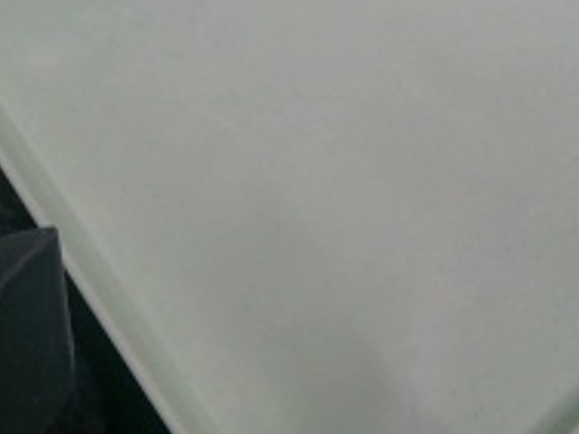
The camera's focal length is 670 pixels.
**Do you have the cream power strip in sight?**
No

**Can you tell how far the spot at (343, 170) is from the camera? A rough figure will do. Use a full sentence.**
From the lens, the spot at (343, 170) is about 0.20m away.

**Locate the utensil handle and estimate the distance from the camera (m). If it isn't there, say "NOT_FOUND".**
NOT_FOUND

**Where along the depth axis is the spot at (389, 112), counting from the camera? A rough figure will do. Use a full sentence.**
The range from the camera to the spot at (389, 112) is 0.21m.

